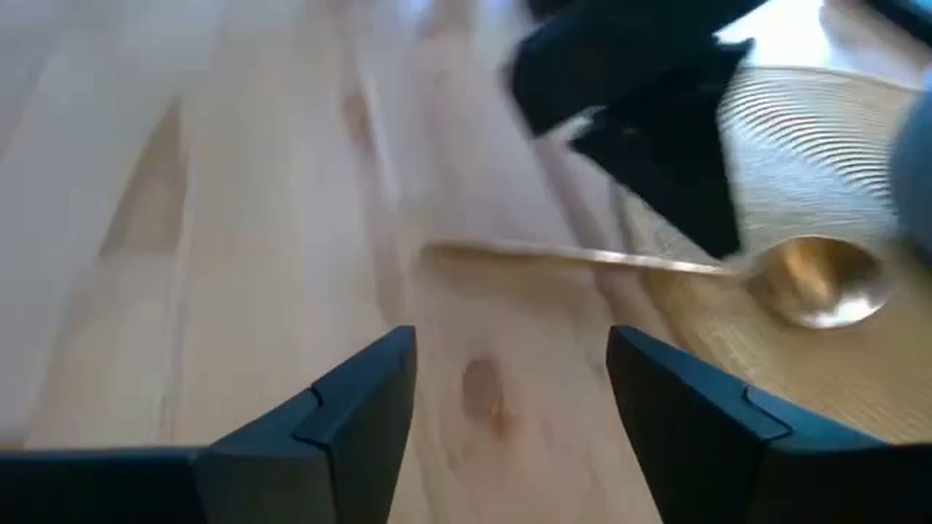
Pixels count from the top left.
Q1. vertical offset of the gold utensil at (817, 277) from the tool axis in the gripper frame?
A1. Down: 0.034 metres.

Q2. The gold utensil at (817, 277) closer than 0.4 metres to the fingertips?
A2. Yes.

